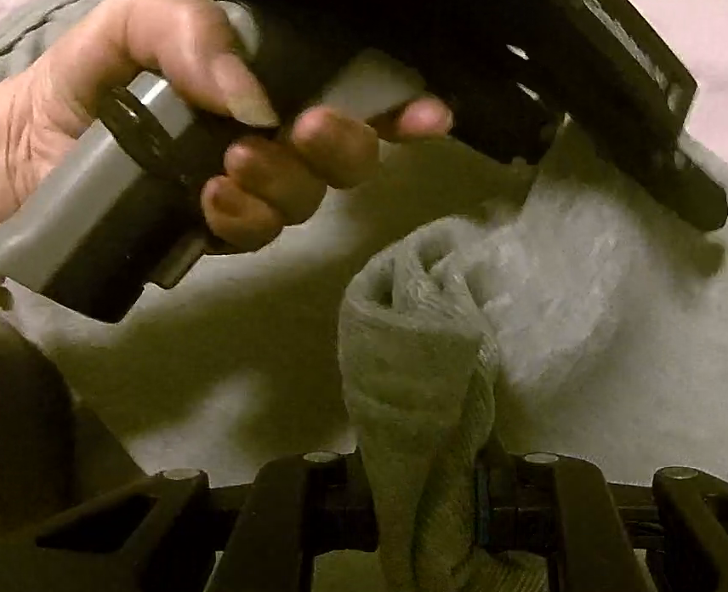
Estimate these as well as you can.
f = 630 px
> At what distance from the camera does point <213, 188> appear?
1. 0.150 metres
2. 0.079 metres
1. 0.150 metres
> Work out how far point <231, 452> is from the camera's viewpoint.
1. 0.132 metres
2. 0.047 metres
3. 0.079 metres
4. 0.220 metres
4. 0.220 metres
> Need depth of point <702, 454> from the camera.
1. 0.298 metres
2. 0.530 metres
3. 0.168 metres
3. 0.168 metres
> Work out which of point <33, 150> and point <277, 369> is closer to the camera.
1. point <33, 150>
2. point <277, 369>
1. point <33, 150>
